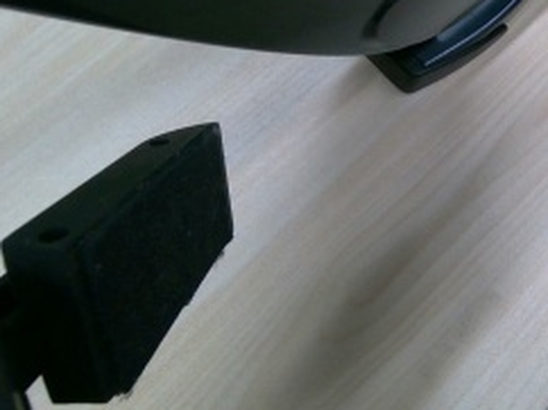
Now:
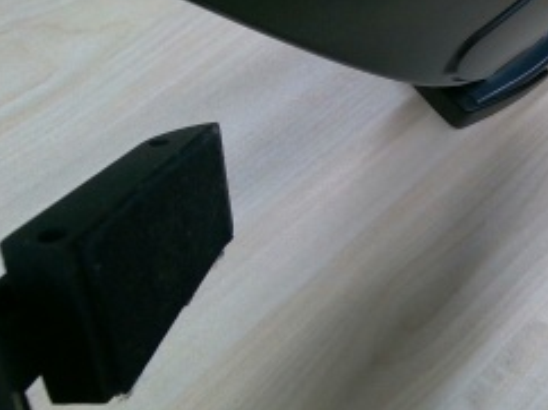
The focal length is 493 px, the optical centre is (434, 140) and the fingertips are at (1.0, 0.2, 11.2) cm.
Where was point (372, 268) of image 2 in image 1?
[318, 244]
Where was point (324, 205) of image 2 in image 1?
[266, 180]
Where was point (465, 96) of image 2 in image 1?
[412, 58]
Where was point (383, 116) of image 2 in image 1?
[328, 84]
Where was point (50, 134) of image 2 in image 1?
out of view
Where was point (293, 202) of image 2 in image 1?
[233, 179]
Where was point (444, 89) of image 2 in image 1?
[386, 54]
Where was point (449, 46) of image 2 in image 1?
[357, 10]
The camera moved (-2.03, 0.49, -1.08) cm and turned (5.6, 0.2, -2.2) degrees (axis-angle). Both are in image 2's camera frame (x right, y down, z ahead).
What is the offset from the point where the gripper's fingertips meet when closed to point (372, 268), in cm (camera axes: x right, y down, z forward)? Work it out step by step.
In image 1: (318, 244)
Lens distortion: small
With the camera's turn undone = (318, 244) rotated by (-5.6, -0.2, 2.2) degrees = (308, 291)
Disparity in x = 308 - 372 = -64 px
Pixels from centre = 308 - 434 = -126 px
Depth = (focal length * move right - pixels from centre * move ahead) / disparity = (493 * (-2.03) - (-126) * (-1.08)) / (-64) = (-1000.79 - 136.08) / (-64) = -1136.87 / (-64) = 17.8 cm
Right of the camera = (x - centre x) * depth / focal length = (372 - 434) * 17.8 / 493 = -2.2 cm
Down from the camera = (y - centre y) * depth / focal length = (268 - 140) * 17.8 / 493 = 4.6 cm
From the fingertips = (right, down, depth) - fingertips = (-2.2, 4.6, 17.8) - (1.0, 0.2, 11.2) = (-3.2, 4.4, 6.6) cm
Would closing now pinch that exact spot? no
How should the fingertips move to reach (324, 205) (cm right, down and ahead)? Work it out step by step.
In image 1: (266, 180)
Lens distortion: small
With the camera's turn undone = (266, 180) rotated by (-5.6, -0.2, 2.2) degrees = (260, 222)
Disparity in x = 260 - 324 = -64 px
Pixels from centre = 260 - 434 = -174 px
Depth = (focal length * move right - pixels from centre * move ahead) / disparity = (493 * (-2.03) - (-174) * (-1.08)) / (-64) = (-1000.79 - 187.92) / (-64) = -1188.71 / (-64) = 18.6 cm
Right of the camera = (x - centre x) * depth / focal length = (324 - 434) * 18.6 / 493 = -4.2 cm
Down from the camera = (y - centre y) * depth / focal length = (205 - 140) * 18.6 / 493 = 2.5 cm
From the fingertips = (right, down, depth) - fingertips = (-4.2, 2.5, 18.6) - (1.0, 0.2, 11.2) = (-5.2, 2.3, 7.4) cm
Would closing now pinch that exact spot? no
